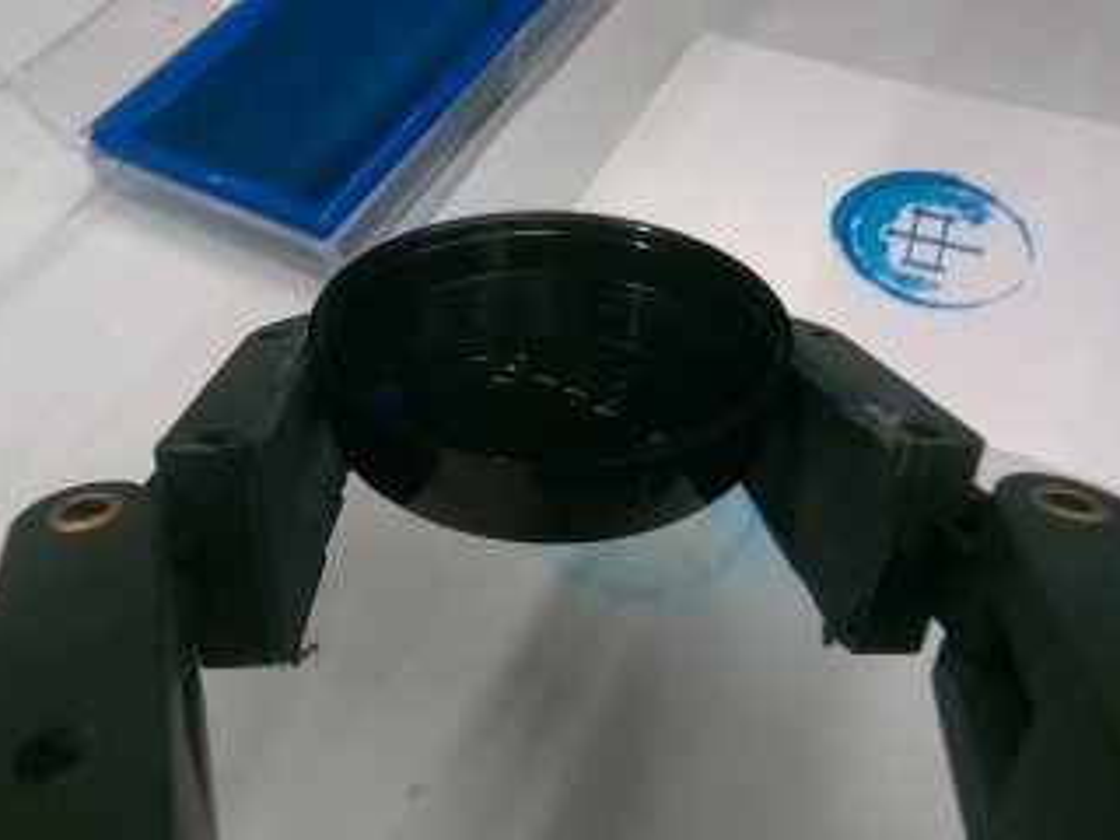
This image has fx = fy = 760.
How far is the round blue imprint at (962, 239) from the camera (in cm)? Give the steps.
True size ≈ 4.1 cm
Endpoints: (838, 239), (1030, 239)
Size in pixels = 1030 − 838 = 192 px
Distance from the camera = focal length × true size ÷ size in pixels = 760 × 4.1 ÷ 192 = 16.2 cm
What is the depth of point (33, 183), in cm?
21.8
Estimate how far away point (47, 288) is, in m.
0.195
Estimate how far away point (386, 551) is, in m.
0.146
